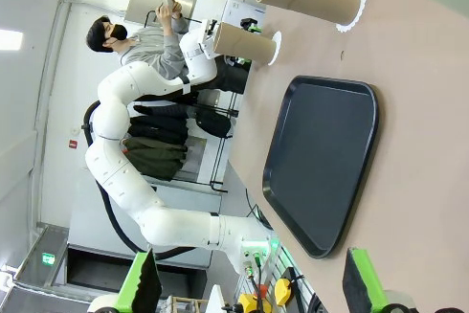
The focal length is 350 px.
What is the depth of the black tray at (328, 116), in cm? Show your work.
Actual size: about 26.4 cm
Edge pixels: (296, 237), (339, 80)
Size in pixels = sqrt((339 - 296)^2 + (237 - 80)^2) = 163 px
Depth = focal length * actual size / size in pixels = 350 * 26.4 / 163 = 56.7 cm
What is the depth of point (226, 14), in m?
4.117
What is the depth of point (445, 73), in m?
0.322
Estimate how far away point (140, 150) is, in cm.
412.0
